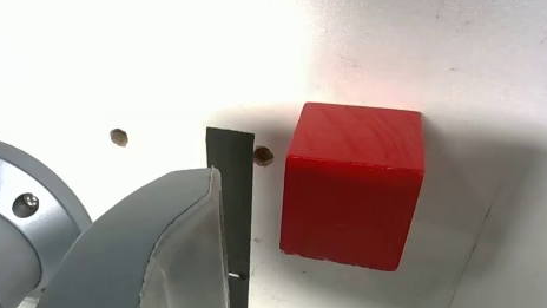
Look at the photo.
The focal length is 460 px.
To pick up the red cube, how wide is it across, in cm? No need to be exact. Leave out the unit.

4

